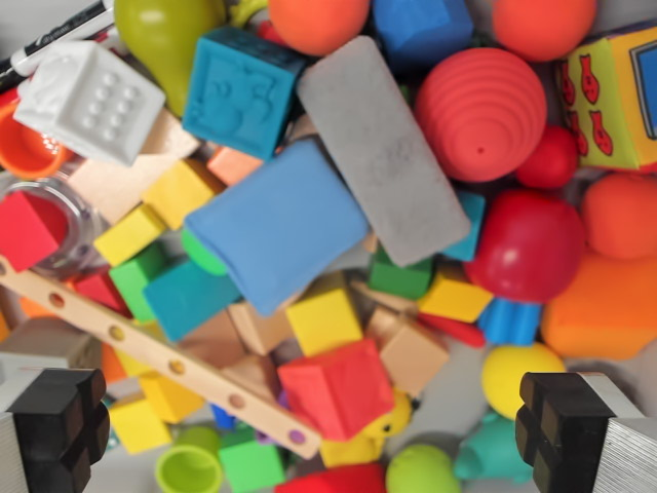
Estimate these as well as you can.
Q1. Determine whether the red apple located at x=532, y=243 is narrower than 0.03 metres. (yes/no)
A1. no

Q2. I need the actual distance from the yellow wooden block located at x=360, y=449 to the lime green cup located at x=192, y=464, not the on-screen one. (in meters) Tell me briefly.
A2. Just about 0.150 metres.

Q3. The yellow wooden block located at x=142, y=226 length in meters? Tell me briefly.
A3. Maybe 0.047 metres.

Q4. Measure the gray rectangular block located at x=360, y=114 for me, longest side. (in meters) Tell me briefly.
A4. 0.131 metres or so.

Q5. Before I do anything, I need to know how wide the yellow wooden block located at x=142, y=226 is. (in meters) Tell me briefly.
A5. I'd say 0.024 metres.

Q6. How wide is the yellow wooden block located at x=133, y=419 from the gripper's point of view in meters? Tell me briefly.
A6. About 0.038 metres.

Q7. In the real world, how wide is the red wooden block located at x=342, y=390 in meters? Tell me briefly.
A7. About 0.075 metres, judging by the image.

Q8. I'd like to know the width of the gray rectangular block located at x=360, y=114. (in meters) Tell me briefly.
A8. Around 0.051 metres across.

